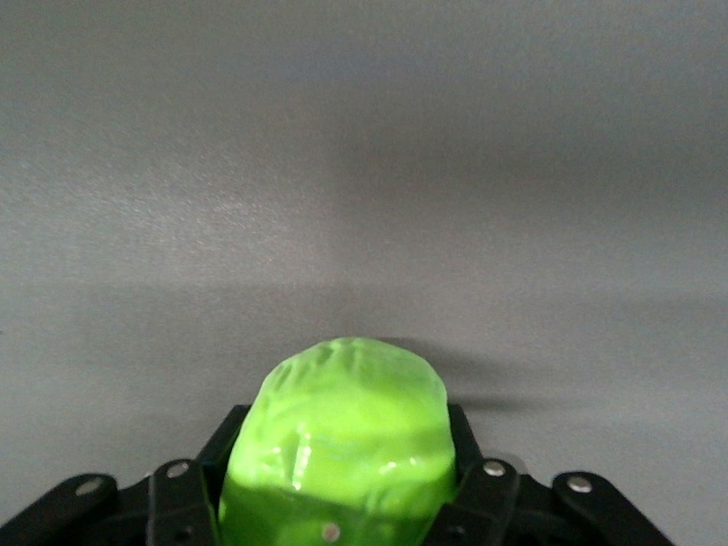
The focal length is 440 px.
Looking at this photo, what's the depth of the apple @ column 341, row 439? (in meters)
0.108 meters

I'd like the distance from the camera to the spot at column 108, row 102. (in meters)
0.169 meters

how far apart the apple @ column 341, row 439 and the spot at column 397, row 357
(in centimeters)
3.3 centimeters

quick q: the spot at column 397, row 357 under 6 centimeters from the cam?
No

